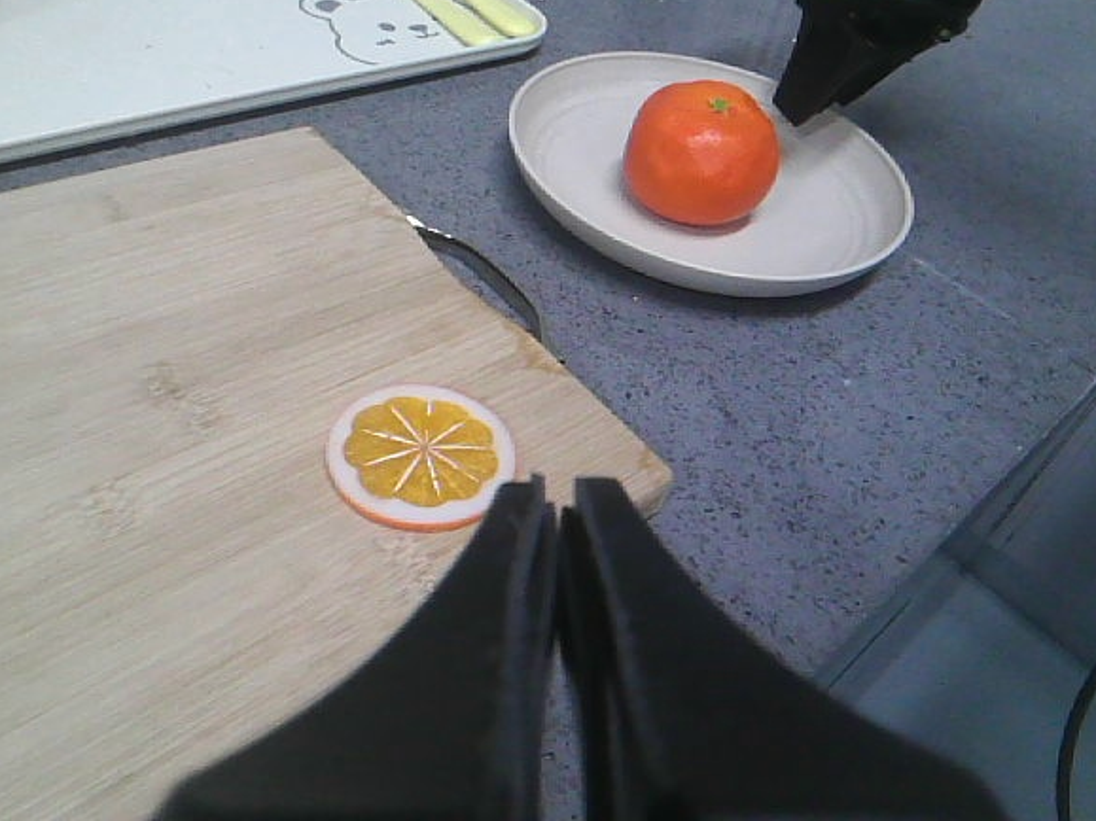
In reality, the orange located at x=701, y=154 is 7.1 centimeters wide.
